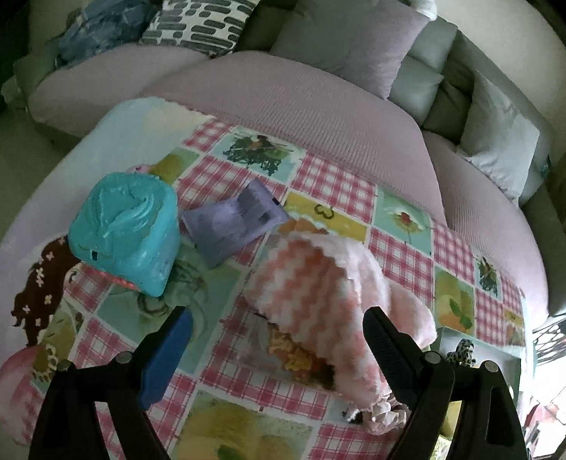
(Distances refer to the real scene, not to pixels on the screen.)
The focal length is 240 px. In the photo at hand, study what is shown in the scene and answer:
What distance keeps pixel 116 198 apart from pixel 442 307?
0.386m

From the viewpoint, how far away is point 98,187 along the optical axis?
147mm

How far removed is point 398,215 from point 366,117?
0.324 metres

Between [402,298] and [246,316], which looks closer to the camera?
[402,298]

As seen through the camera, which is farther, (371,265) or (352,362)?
(371,265)

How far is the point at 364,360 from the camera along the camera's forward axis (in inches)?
4.70

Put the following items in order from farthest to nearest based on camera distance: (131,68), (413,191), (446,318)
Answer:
(131,68) > (413,191) > (446,318)

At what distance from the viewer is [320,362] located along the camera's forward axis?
14.2 cm

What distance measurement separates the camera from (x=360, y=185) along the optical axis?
34.1 cm

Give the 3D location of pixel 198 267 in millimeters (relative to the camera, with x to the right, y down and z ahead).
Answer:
(-87, 38, 227)

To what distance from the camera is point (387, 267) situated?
0.267m

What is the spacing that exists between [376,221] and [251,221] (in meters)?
0.171

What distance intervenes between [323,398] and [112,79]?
3.050 ft

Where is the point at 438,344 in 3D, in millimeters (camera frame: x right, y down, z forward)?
(185, 131, 208)

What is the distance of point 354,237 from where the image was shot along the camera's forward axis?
0.283 metres

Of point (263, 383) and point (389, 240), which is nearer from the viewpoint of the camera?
point (263, 383)

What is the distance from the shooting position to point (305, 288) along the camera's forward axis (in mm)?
159

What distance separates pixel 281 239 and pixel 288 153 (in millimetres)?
211

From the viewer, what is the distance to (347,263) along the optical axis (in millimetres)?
153

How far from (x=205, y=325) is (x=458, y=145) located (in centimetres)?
90.5

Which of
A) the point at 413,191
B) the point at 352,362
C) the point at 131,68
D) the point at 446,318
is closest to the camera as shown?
the point at 352,362

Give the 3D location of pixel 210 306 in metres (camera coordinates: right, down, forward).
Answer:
(-0.069, 0.072, 0.208)

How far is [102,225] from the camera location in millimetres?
135
